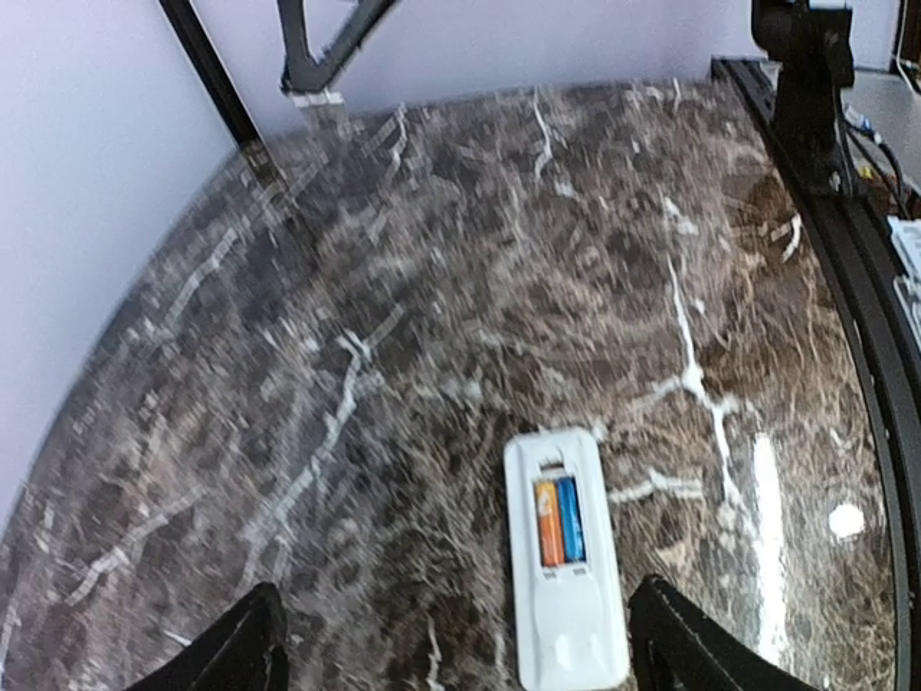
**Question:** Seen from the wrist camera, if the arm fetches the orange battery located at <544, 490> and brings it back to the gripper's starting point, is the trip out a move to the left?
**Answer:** No

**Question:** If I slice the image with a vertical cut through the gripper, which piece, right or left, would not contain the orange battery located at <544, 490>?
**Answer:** Left

